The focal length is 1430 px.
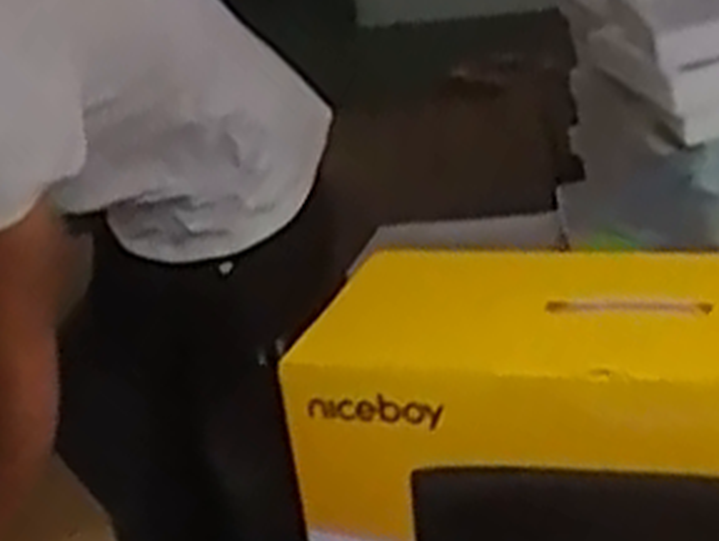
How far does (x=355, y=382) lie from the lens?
0.91 m

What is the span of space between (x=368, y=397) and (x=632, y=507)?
0.18 meters

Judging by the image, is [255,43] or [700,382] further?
[255,43]

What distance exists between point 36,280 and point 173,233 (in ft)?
0.68

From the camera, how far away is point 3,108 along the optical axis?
1694 mm

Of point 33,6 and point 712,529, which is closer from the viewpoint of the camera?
point 712,529

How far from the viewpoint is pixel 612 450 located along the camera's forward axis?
0.86m

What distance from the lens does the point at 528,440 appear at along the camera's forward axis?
889 mm

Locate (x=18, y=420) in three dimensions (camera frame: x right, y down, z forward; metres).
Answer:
(-0.473, 0.211, 2.044)

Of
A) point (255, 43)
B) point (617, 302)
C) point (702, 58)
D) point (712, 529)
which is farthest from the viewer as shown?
point (255, 43)

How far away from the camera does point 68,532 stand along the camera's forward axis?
80.89 inches

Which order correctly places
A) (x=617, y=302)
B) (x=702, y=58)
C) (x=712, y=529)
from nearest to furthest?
(x=712, y=529) → (x=617, y=302) → (x=702, y=58)

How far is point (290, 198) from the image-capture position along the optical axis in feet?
6.22

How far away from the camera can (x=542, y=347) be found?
0.99 metres

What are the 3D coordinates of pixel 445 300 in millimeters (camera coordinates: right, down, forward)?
(65, 22, 1077)

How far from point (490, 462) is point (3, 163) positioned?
3.111ft

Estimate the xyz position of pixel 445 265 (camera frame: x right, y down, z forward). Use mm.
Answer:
(65, -4, 1084)

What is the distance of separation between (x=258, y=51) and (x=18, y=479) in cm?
70.2

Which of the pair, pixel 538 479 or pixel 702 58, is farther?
pixel 702 58

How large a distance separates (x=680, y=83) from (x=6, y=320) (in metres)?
0.94

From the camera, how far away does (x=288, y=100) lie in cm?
195.8

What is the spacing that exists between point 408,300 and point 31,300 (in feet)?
3.18

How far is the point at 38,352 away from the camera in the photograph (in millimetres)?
1956
